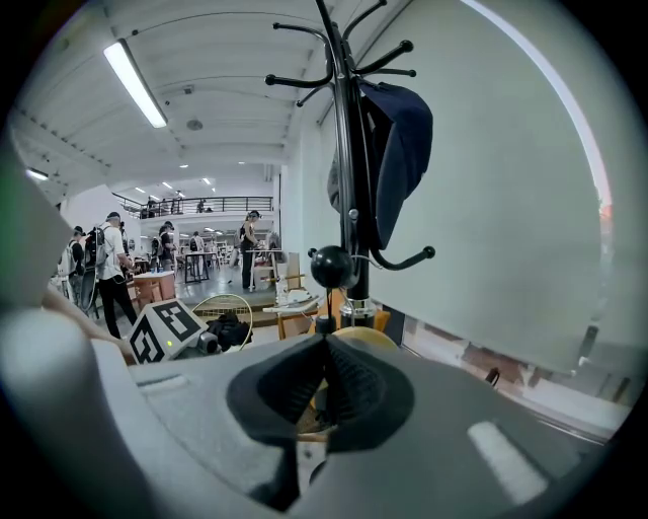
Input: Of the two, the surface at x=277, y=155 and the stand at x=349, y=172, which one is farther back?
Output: the surface at x=277, y=155
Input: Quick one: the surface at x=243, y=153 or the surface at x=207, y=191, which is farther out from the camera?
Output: the surface at x=207, y=191
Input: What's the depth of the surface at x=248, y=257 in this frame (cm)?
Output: about 279.3 cm
